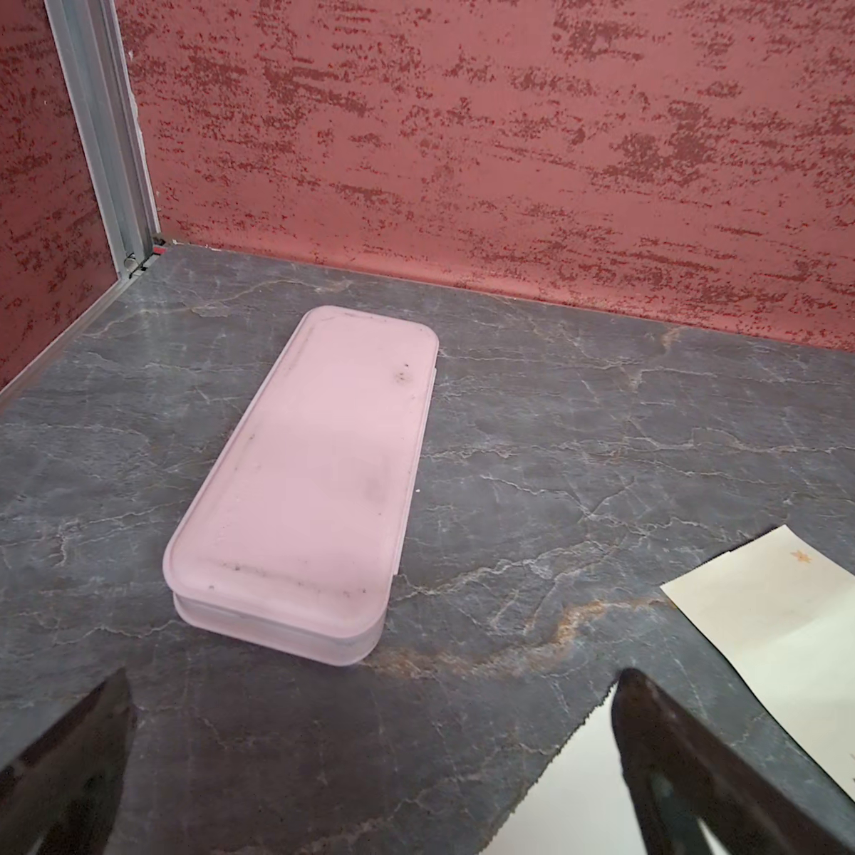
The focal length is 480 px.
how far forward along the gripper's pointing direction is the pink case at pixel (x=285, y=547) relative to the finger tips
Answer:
about 0.087 meters
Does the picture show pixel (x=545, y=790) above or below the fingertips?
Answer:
below
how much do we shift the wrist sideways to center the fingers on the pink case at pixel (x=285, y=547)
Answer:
left by 0.034 meters
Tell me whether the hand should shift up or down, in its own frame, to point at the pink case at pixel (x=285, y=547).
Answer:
down
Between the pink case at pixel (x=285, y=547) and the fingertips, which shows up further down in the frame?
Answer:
the fingertips
